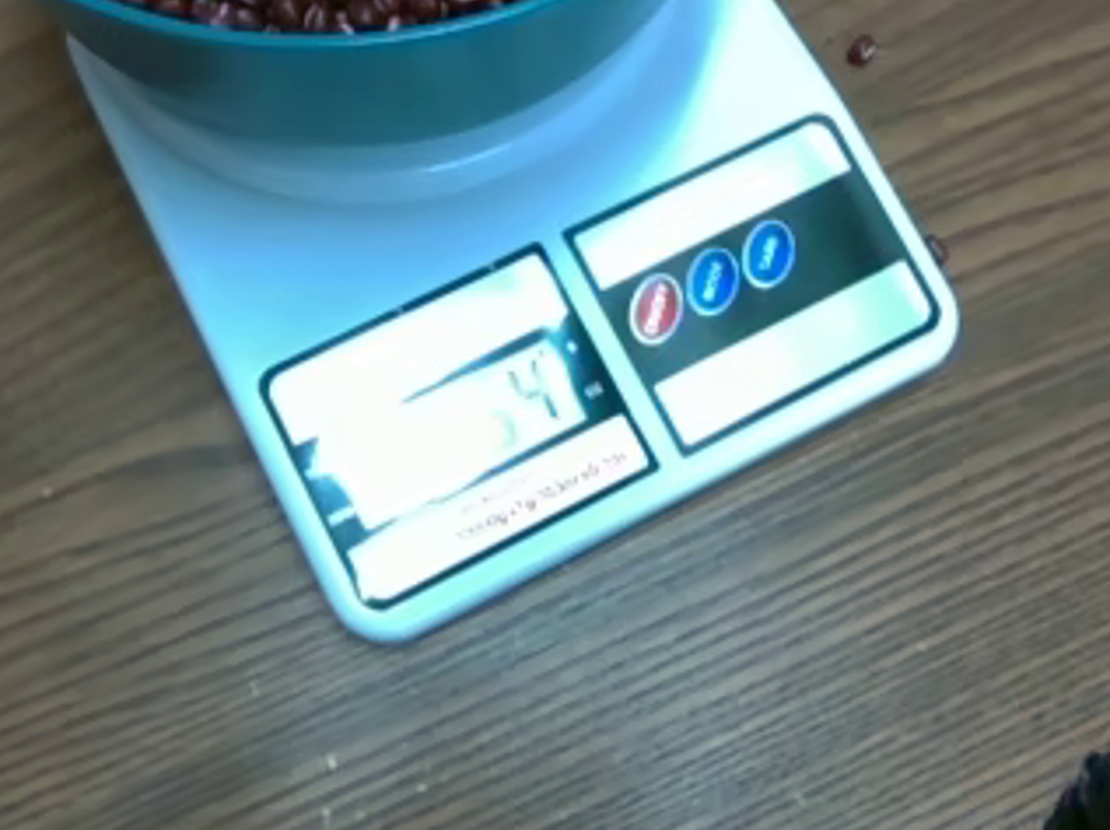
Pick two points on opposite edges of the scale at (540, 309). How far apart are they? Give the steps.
Actual size ~ 15.1 cm
Opposite edges: (211, 356), (809, 57)
Size in pixels = sqrt((809 - 211)**2 + (356 - 57)**2) = 669 px
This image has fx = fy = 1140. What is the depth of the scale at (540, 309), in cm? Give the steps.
Distance = focal length * actual size / size in pixels = 1140 * 15.1 / 669 = 25.7 cm
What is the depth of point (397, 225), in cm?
24.8
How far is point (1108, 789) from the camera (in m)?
0.090
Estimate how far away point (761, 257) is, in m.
0.250
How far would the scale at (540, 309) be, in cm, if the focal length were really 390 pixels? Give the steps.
Distance = focal length * actual size / size in pixels = 390 * 15.1 / 669 = 8.8 cm
